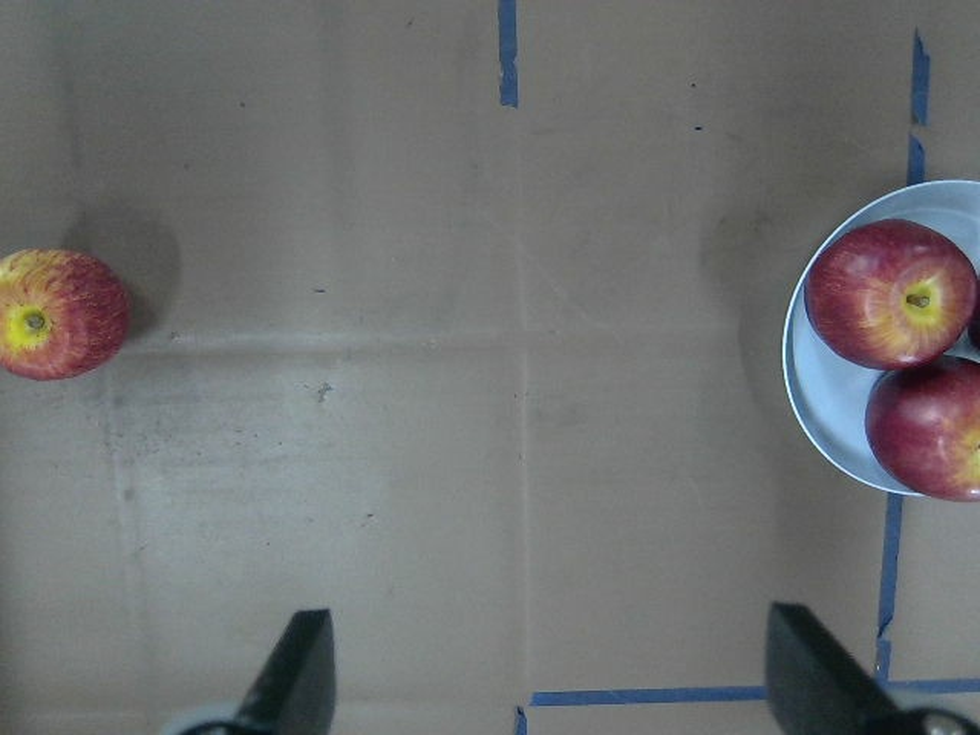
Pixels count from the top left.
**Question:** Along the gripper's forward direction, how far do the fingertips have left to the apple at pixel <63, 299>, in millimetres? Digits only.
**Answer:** 209

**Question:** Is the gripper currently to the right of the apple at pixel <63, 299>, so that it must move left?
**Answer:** Yes.

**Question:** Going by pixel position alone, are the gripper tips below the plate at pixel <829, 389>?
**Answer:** Yes.

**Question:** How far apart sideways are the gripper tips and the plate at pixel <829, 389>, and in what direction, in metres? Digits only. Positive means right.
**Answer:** 0.186

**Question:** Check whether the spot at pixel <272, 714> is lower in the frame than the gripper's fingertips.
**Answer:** Yes.

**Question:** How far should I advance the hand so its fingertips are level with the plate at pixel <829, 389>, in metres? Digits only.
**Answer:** 0.261

